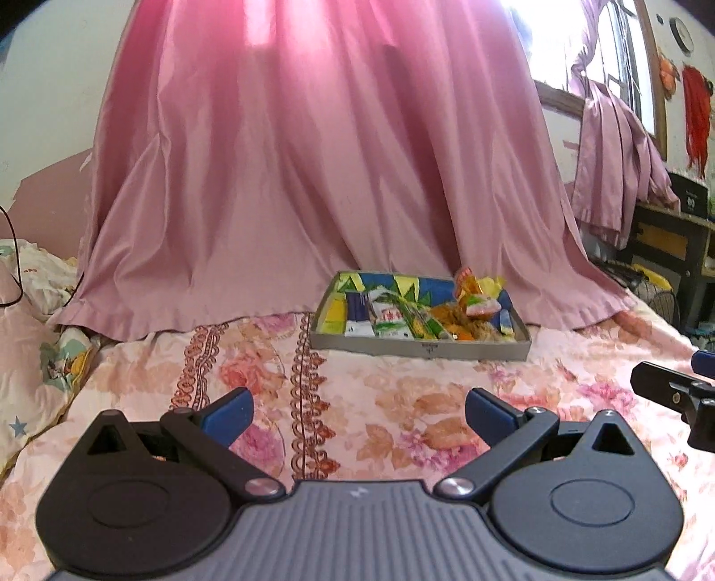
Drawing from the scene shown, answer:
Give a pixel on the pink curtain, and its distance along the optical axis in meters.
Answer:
(312,178), 0.614 meters

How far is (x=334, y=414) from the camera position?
381 mm

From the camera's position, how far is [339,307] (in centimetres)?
63.7

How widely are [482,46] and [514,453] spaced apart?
83.4 cm

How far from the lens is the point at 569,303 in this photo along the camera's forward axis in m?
0.590

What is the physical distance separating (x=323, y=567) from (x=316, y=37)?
72.3cm

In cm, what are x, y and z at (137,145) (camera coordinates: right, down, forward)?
(-48.6, -36.4, 53.9)

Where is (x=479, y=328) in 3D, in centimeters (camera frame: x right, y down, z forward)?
(19.5, 2.8, 51.1)

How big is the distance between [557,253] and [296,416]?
0.665 metres

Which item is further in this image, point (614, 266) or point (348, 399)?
point (614, 266)

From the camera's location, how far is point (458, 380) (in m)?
0.444

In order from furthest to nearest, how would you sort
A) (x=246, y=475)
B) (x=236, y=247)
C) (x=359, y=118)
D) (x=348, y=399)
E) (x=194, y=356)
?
1. (x=236, y=247)
2. (x=359, y=118)
3. (x=194, y=356)
4. (x=348, y=399)
5. (x=246, y=475)

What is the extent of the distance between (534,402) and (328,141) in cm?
56.3

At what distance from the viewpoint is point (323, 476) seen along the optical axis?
0.979 ft

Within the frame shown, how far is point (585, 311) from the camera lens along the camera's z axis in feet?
1.830

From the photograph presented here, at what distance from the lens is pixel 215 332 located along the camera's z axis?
1.695ft

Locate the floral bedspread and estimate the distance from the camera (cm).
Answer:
[393, 402], 40.3 cm

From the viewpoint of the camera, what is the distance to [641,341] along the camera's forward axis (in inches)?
17.94

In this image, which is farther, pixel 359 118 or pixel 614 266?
pixel 614 266
